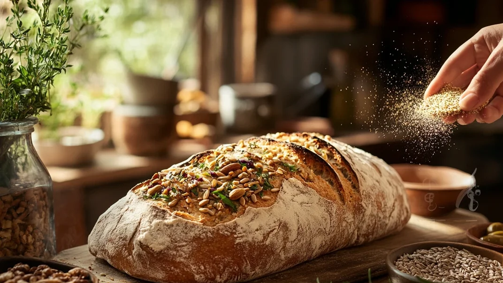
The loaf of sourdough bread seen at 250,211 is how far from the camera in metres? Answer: 0.787
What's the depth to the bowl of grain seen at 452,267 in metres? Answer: 0.768
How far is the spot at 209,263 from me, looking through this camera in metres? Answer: 0.765
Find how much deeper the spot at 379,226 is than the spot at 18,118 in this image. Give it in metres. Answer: 0.127
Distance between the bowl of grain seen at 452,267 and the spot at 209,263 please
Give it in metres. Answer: 0.215
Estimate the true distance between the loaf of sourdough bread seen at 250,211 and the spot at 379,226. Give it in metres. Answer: 0.181
